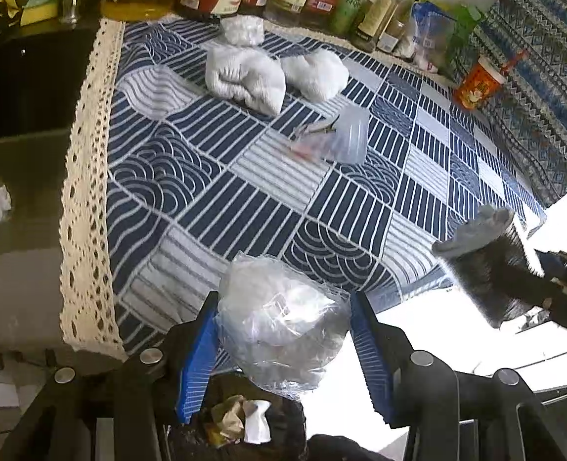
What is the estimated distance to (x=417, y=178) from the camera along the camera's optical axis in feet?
1.143

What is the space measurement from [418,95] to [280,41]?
28.0 cm

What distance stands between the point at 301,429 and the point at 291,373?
46.6cm

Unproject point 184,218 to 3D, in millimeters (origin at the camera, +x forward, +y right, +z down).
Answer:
(209, -70, -8)

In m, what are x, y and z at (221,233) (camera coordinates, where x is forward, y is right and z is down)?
(0.215, -0.044, 0.002)

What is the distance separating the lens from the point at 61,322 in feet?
0.476

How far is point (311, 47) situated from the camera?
0.433 meters

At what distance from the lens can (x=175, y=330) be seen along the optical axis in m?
0.093

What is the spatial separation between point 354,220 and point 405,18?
0.569 meters

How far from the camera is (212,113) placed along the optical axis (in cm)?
27.4

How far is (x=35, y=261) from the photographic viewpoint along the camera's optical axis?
154mm

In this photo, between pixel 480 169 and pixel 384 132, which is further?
pixel 480 169

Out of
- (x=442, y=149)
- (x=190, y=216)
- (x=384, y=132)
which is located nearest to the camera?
(x=190, y=216)

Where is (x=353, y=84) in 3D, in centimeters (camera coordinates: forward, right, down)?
(41.3, 10.5, -21.9)

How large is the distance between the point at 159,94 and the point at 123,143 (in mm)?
74

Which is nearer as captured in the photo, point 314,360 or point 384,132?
point 314,360

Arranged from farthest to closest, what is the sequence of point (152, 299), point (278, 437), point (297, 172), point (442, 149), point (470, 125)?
point (470, 125) → point (278, 437) → point (442, 149) → point (297, 172) → point (152, 299)

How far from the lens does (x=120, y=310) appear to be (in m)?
0.162

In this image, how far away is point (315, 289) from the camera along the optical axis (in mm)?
117

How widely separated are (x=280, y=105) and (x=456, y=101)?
1.794 feet

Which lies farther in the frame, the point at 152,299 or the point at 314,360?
the point at 152,299

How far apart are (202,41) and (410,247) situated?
1.169 feet

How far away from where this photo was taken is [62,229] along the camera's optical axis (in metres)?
0.168
